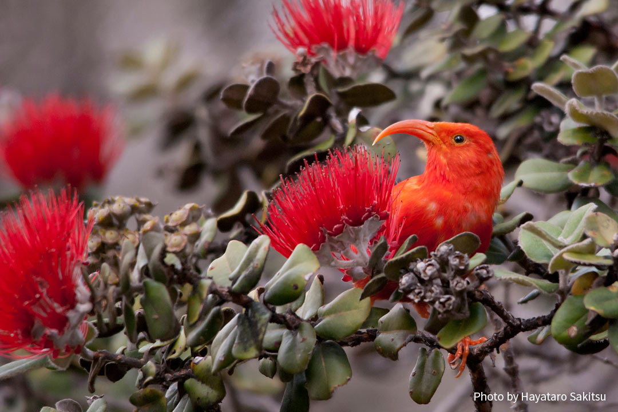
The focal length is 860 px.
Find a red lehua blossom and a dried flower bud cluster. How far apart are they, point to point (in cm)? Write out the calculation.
Red lehua blossom: at (329, 199), depth ≈ 38.1 cm
Dried flower bud cluster: at (443, 281), depth ≈ 36.2 cm
Difference across the image ≈ 5.9 cm
Depth difference = 38.1 - 36.2 = 1.9 cm
Total distance = √(difference across the image² + depth difference²) = √(5.9² + 1.9²) = 6.2 cm
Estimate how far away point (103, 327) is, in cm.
37.2
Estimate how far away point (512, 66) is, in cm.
55.7
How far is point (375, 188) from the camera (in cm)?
38.5
